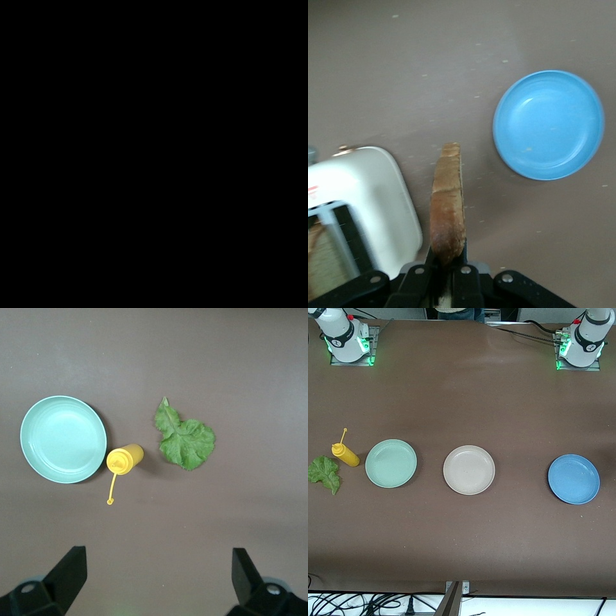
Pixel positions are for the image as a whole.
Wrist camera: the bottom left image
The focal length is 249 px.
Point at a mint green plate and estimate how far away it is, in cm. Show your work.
Location: (63, 440)
Edges: (63, 396), (63, 483)
Apparent size = 483 - 396 = 87 px
Real size ≈ 19.7 cm
Distance = focal length · real size / apparent size = 249 · 19.7 / 87 = 56.4 cm
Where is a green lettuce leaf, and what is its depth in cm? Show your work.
Location: (185, 440)
Edges: (155, 421), (207, 456)
Apparent size = √((207 - 155)² + (456 - 421)²) = 63 px
Real size ≈ 14.4 cm
Distance = focal length · real size / apparent size = 249 · 14.4 / 63 = 56.9 cm
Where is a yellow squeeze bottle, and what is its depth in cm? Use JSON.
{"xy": [124, 459], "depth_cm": 43.1}
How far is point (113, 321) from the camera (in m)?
0.533
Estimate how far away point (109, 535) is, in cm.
61.8
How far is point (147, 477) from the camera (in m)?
0.590
